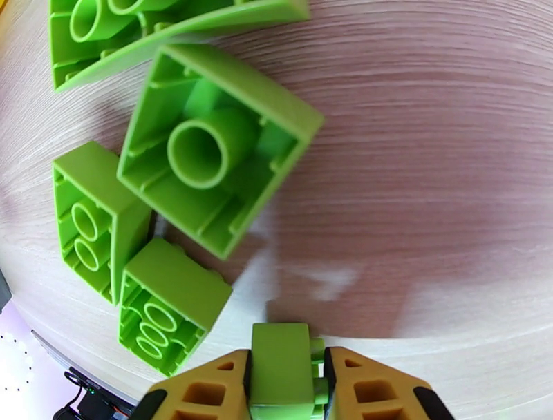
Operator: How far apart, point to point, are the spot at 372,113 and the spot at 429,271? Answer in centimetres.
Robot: 4.7
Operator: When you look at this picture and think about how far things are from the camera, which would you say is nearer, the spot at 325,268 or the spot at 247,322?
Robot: spot at 325,268
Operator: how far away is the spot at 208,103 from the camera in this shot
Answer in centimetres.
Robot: 6.1
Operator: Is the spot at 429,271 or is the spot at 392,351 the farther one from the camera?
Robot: spot at 392,351
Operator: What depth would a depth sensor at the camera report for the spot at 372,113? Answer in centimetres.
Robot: 5.9
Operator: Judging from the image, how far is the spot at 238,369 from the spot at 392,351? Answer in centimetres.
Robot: 5.8
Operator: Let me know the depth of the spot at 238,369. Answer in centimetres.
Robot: 7.3
